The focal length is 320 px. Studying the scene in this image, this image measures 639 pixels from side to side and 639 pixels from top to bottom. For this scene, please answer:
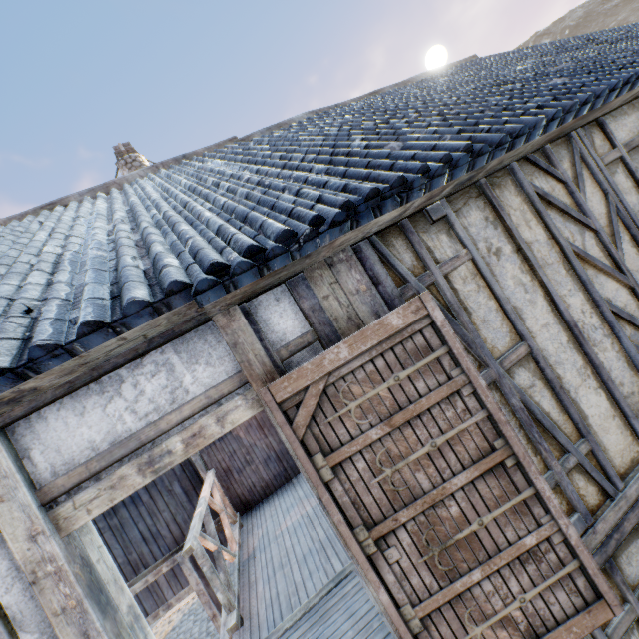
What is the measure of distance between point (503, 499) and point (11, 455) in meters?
2.72

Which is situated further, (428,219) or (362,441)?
(428,219)

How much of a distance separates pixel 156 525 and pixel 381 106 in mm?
8679

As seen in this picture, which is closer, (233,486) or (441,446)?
(441,446)

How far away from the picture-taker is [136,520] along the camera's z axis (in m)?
6.49

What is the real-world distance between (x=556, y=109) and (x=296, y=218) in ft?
6.62

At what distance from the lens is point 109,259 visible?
6.89 ft

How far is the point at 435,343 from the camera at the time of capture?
6.37 ft

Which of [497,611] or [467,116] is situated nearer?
[497,611]

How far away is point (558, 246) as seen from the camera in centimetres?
285

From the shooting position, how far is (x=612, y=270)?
292cm

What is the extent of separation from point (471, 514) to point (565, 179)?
3.04 meters

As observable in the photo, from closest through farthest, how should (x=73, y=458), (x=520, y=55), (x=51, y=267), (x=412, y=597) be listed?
(x=73, y=458)
(x=412, y=597)
(x=51, y=267)
(x=520, y=55)

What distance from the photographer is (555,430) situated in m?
2.47

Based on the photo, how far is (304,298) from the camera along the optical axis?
2184 millimetres

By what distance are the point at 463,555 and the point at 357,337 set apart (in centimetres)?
142

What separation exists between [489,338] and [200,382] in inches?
85.0

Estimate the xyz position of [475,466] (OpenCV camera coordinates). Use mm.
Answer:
(933, 879, 1907)

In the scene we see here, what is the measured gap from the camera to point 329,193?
76.8 inches

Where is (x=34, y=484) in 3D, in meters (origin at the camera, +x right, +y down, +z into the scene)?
(-1.51, 0.87, 1.69)

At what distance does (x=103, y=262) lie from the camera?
200cm

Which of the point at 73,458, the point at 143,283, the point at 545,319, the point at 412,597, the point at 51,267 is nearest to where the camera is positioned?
the point at 143,283

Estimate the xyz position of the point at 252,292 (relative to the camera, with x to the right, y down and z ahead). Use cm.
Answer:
(-39, -16, 186)
